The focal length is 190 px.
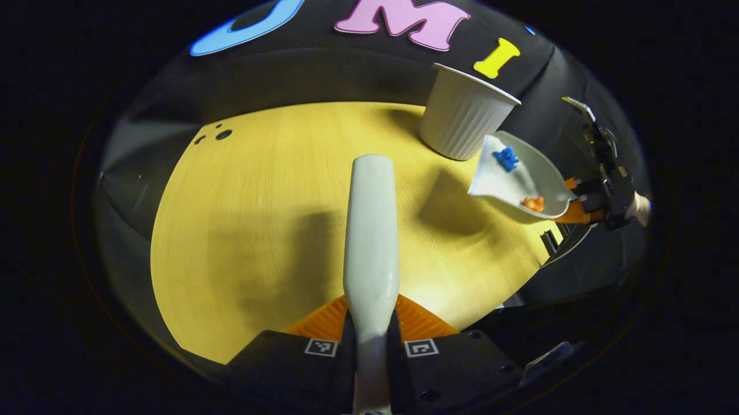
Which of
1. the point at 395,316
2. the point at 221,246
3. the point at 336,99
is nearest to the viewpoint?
the point at 395,316

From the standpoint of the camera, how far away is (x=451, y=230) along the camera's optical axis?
0.30 m

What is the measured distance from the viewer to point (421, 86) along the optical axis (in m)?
0.48

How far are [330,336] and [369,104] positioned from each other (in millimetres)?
673

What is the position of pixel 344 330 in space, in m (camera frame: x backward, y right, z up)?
(-0.087, -0.014, -0.080)

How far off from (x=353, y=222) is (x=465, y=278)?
247 millimetres

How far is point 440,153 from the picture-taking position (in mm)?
424

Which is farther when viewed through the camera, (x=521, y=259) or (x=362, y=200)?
(x=521, y=259)

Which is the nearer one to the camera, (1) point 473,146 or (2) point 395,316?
(2) point 395,316

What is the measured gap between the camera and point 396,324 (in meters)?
0.09

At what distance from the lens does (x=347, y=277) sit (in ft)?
0.35

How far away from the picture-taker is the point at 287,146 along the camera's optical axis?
1.178 ft

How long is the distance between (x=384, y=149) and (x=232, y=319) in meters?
0.47

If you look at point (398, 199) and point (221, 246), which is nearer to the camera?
point (221, 246)

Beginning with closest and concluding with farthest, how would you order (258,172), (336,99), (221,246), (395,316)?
(395,316) < (221,246) < (258,172) < (336,99)

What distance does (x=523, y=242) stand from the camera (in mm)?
318

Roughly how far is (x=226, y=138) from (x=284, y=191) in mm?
316

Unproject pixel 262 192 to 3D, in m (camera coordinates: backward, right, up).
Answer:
(-0.286, -0.187, 0.037)

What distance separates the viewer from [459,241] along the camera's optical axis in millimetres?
295

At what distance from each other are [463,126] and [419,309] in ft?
1.31

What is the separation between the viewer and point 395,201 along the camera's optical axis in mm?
136

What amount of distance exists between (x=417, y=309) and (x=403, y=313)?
11 millimetres

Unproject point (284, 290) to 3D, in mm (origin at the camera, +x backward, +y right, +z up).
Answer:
(-210, -114, -122)
